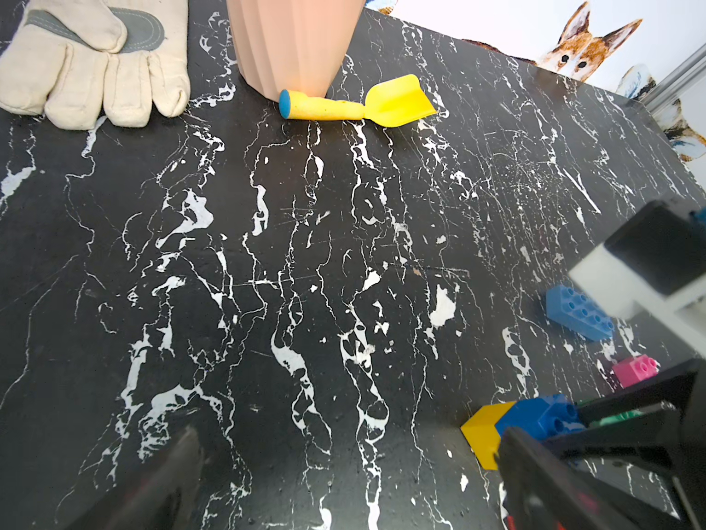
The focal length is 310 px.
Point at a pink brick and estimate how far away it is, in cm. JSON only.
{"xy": [633, 370], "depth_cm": 30.9}
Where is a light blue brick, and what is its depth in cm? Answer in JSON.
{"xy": [580, 313], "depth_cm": 31.5}
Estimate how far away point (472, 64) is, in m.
0.530
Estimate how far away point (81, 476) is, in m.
0.172
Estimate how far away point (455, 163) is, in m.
0.395
